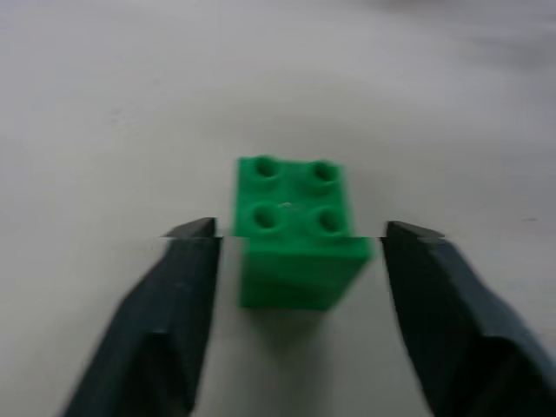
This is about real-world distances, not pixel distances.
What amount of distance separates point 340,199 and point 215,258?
0.038m

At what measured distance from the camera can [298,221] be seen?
8.9cm

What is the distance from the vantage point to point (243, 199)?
0.093 m

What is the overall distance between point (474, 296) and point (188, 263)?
0.056 meters

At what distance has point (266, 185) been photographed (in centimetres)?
9.4

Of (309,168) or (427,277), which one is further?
(309,168)

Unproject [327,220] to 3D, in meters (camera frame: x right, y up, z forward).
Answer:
(0.013, -0.003, 0.090)

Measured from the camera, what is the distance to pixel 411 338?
3.21 inches

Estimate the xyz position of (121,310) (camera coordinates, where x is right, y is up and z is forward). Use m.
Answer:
(-0.029, -0.019, 0.063)

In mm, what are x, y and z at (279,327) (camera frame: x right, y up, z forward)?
(0, -35, 102)

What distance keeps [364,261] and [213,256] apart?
0.130ft

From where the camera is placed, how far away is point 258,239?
8.4 centimetres

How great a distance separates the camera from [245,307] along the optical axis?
0.104 metres

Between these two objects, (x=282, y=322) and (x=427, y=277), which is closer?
(x=427, y=277)

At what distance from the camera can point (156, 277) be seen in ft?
0.222

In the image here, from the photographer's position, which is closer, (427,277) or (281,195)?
(427,277)

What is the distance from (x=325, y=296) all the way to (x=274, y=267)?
2.1 cm

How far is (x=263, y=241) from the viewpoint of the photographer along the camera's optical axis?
8.4 centimetres

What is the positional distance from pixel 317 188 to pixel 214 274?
0.120ft

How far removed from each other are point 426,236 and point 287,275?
0.120 ft

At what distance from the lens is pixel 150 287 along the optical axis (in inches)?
2.59
